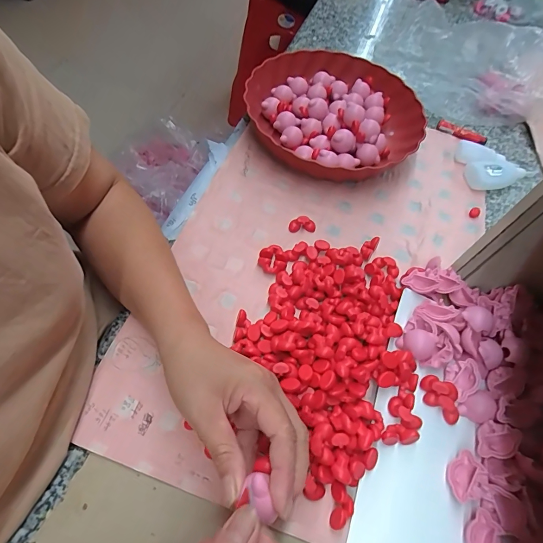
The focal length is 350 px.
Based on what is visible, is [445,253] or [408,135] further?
[408,135]

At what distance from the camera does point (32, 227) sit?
21.7 cm

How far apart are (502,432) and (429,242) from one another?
21.6cm

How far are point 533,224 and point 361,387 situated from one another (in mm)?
197

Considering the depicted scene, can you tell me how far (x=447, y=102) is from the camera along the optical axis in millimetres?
556

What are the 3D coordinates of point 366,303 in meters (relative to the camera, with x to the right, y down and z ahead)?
(0.099, 0.034, 0.366)

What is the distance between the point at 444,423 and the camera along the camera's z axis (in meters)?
0.314

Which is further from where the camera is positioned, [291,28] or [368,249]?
[291,28]

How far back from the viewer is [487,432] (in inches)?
12.03

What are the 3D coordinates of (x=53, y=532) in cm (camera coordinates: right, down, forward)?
(-16.2, 19.4, 26.2)

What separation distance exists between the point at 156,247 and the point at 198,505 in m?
0.223

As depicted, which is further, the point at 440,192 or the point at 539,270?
the point at 440,192

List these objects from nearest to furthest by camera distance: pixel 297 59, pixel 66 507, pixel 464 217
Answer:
pixel 66 507
pixel 464 217
pixel 297 59

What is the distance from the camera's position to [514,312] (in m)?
0.340

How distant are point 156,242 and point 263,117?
0.276 metres

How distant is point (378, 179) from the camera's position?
0.479m

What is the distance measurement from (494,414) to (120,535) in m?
0.320

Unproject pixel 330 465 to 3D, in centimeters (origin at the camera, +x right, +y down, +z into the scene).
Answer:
(4.8, 15.7, 28.4)

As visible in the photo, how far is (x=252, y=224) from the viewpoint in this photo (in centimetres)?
42.1

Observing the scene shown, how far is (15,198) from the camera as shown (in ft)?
0.676

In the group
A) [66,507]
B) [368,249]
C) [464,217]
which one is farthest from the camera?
[464,217]

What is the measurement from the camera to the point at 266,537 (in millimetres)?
193

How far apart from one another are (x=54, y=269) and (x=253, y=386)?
15.4 cm
